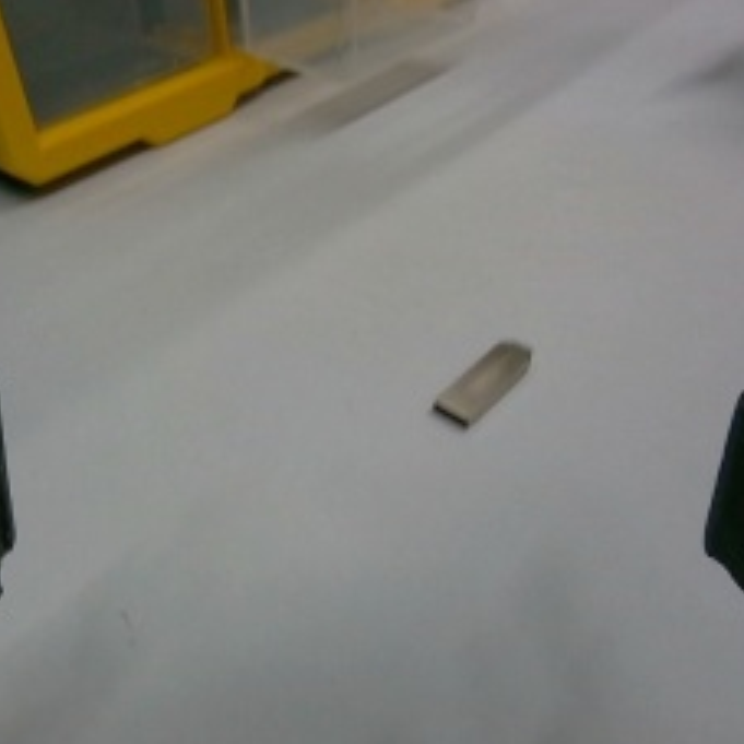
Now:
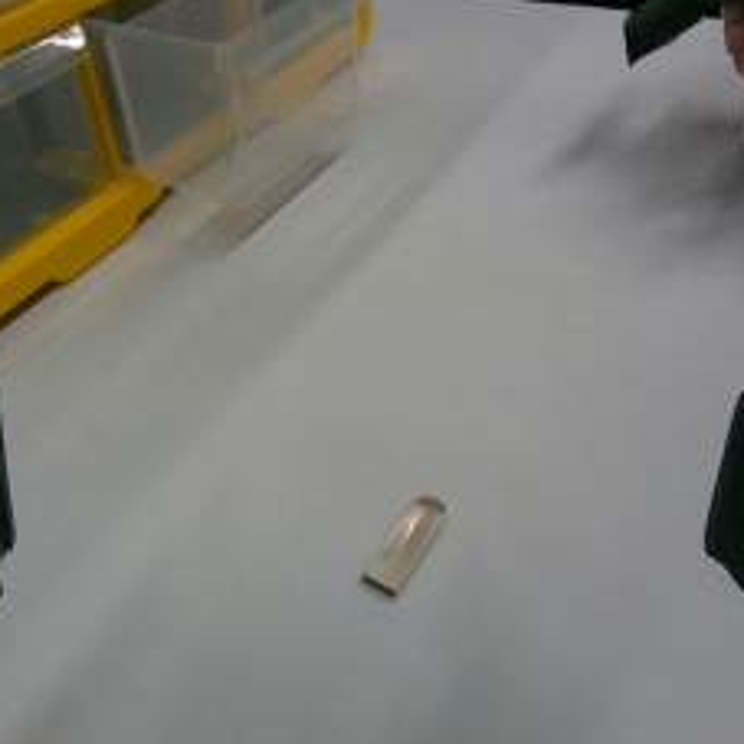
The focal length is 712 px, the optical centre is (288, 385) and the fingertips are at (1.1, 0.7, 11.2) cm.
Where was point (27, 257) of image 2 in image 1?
[125, 107]
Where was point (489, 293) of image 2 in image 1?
[599, 184]
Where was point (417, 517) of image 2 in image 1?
[499, 362]
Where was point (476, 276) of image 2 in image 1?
[587, 170]
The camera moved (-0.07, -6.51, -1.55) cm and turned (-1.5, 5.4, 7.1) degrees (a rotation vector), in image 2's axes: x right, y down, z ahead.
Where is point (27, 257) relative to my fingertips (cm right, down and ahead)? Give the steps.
In image 1: (125, 107)
Lens distortion: small
With the camera's turn undone = (125, 107) rotated by (1.5, -5.4, -7.1) degrees = (15, 104)
Parallax in y = 104 - 257 = -153 px
Pixels from centre = 104 - 385 = -281 px
Depth = (focal length * move down - pixels from centre * move ahead) / parallax = (712 * (-6.51) - (-281) * (-1.55)) / (-153) = (-4635.12 - 435.55) / (-153) = -5070.67 / (-153) = 33.1 cm
Right of the camera = (x - centre x) * depth / focal length = (27 - 288) * 33.1 / 712 = -12.1 cm
Down from the camera = (y - centre y) * depth / focal length = (257 - 385) * 33.1 / 712 = -6.0 cm
From the fingertips = (right, down, depth) - fingertips = (-12.1, -6.0, 33.1) - (1.1, 0.7, 11.2) = (-13.2, -6.7, 21.9) cm
Is that point where the fingertips would close? no
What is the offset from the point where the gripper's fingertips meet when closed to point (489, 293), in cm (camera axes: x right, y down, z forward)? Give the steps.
In image 1: (599, 184)
Lens distortion: small
With the camera's turn undone = (599, 184) rotated by (1.5, -5.4, -7.1) degrees = (497, 139)
Parallax in y = 139 - 293 = -154 px
Pixels from centre = 139 - 385 = -246 px
Depth = (focal length * move down - pixels from centre * move ahead) / parallax = (712 * (-6.51) - (-246) * (-1.55)) / (-154) = (-4635.12 - 381.3) / (-154) = -5016.42 / (-154) = 32.6 cm
Right of the camera = (x - centre x) * depth / focal length = (489 - 288) * 32.6 / 712 = 9.2 cm
Down from the camera = (y - centre y) * depth / focal length = (293 - 385) * 32.6 / 712 = -4.2 cm
From the fingertips = (right, down, depth) - fingertips = (9.2, -4.2, 32.6) - (1.1, 0.7, 11.2) = (8.1, -4.9, 21.4) cm
Is that point where the fingertips would close? no
